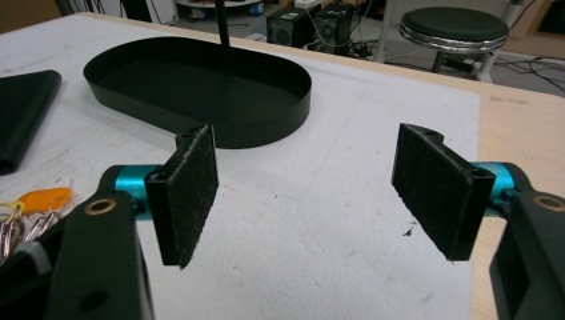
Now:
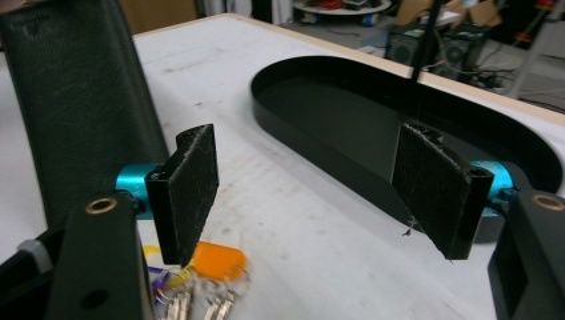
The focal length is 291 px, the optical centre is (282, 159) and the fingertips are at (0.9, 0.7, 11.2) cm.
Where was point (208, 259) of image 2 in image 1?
[36, 199]
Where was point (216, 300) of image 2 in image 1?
[39, 223]
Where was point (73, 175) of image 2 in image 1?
out of view
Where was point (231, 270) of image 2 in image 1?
[54, 200]
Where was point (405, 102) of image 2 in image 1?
[226, 64]
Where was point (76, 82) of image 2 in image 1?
out of view
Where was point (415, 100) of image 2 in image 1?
[232, 61]
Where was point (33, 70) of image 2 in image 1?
out of view
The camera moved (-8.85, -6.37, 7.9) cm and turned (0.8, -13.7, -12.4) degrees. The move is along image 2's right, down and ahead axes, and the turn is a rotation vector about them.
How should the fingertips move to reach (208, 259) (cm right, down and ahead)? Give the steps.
Same point in image 1: (36, 199)
Lens distortion: small
Corrected for the turn = (36, 199) rotated by (-0.8, 13.7, 12.4) degrees = (134, 158)
Parallax in y = 158 - 259 = -101 px
Pixels from centre = 158 - 159 = -1 px
Depth = (focal length · move down - pixels from centre · move ahead) / parallax = (291 · (-6.37) - (-1) · 7.9) / (-101) = (-1853.67 - (-7.9)) / (-101) = -1845.77 / (-101) = 18.3 cm
Right of the camera = (x - centre x) · depth / focal length = (208 - 282) · 18.3 / 291 = -4.7 cm
Down from the camera = (y - centre y) · depth / focal length = (259 - 159) · 18.3 / 291 = 6.3 cm
Offset = (right, down, depth) - fingertips = (-4.7, 6.3, 18.3) - (0.9, 0.7, 11.2) = (-5.6, 5.6, 7.1) cm
Between the fingers? no
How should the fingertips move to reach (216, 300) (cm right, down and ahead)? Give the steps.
Same point in image 1: (39, 223)
Lens distortion: small
Corrected for the turn = (39, 223) rotated by (-0.8, 13.7, 12.4) degrees = (132, 178)
Parallax in y = 178 - 300 = -122 px
Pixels from centre = 178 - 159 = 19 px
Depth = (focal length · move down - pixels from centre · move ahead) / parallax = (291 · (-6.37) - 19 · 7.9) / (-122) = (-1853.67 - 150.1) / (-122) = -2003.77 / (-122) = 16.4 cm
Right of the camera = (x - centre x) · depth / focal length = (216 - 282) · 16.4 / 291 = -3.7 cm
Down from the camera = (y - centre y) · depth / focal length = (300 - 159) · 16.4 / 291 = 7.9 cm
Offset = (right, down, depth) - fingertips = (-3.7, 7.9, 16.4) - (0.9, 0.7, 11.2) = (-4.6, 7.2, 5.2) cm
Between the fingers? no
